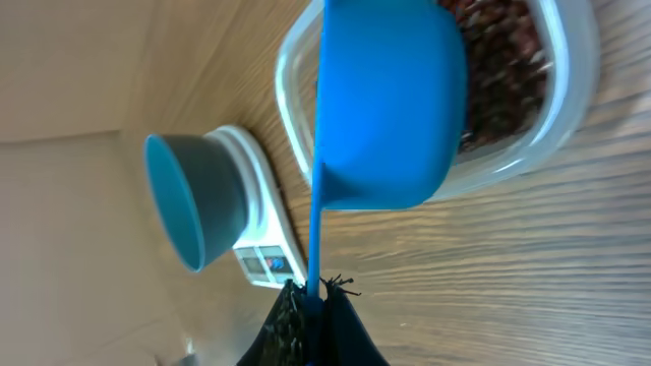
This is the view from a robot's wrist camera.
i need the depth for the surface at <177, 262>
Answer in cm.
89.4cm

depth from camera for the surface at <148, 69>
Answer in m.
0.670m

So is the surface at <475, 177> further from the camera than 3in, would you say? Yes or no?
Yes

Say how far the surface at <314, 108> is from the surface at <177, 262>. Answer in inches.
32.3in

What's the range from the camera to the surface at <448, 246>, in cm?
24.0cm

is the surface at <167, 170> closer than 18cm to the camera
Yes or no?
No

